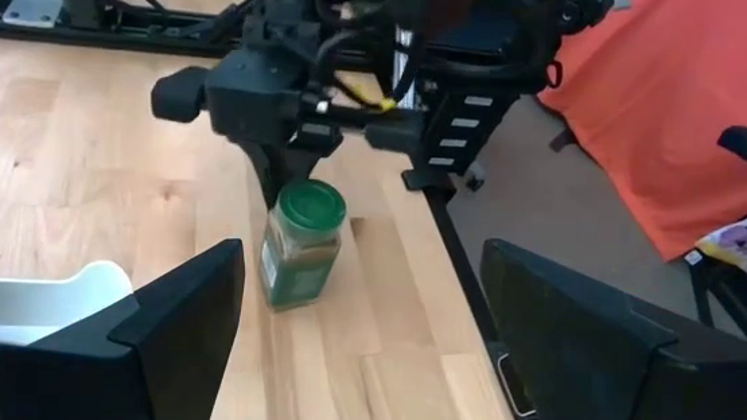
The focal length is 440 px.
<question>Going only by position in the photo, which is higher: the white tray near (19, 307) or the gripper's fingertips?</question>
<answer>the gripper's fingertips</answer>
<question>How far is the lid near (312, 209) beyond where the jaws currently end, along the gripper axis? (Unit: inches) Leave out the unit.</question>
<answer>6.4</answer>
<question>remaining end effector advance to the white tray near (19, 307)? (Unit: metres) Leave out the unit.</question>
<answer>0.135</answer>
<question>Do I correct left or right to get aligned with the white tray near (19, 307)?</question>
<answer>left</answer>
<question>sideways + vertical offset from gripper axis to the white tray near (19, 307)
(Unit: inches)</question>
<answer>left by 8.0 / down by 4.3</answer>
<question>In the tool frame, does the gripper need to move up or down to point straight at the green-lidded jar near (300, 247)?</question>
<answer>down</answer>
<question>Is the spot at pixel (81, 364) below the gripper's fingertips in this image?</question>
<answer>yes</answer>
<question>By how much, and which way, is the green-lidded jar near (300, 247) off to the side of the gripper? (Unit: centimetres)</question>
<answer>left by 2.4</answer>
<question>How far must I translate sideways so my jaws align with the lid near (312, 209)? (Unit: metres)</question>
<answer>left by 0.016</answer>
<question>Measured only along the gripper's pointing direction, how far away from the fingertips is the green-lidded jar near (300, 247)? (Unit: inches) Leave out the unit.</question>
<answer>6.0</answer>
